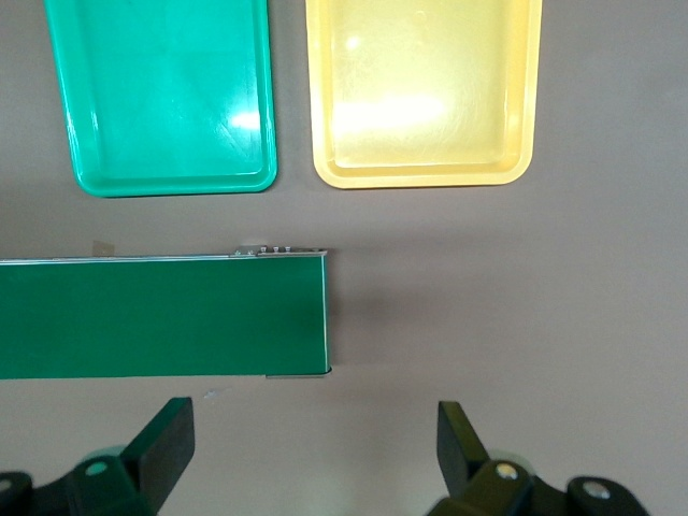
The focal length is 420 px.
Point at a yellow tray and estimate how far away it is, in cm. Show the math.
Pixel: (424, 85)
Edge pixels: (311, 94), (535, 94)
Size in the image = 535 - 311 = 224 px
True size: about 26.5 cm
Distance from the camera = focal length * true size / size in the image = 420 * 26.5 / 224 = 49.7 cm
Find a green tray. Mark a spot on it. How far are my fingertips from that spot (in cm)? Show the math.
Where the fingertips would meet: at (319, 411), depth: about 16.4 cm
Green tray: at (166, 88), depth: about 51.2 cm
Forward = object depth - fingertip depth = 51.2 - 16.4 = 34.8 cm
Right of the fingertips: about -21.3 cm
Down from the fingertips: about -27.2 cm
Distance = sqrt(forward^2 + right^2 + down^2) = sqrt(34.8^2 + (-21.3)^2 + (-27.2)^2) = 49.0 cm
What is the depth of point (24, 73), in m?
0.510
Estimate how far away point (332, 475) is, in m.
0.633
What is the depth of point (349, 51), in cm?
50.0
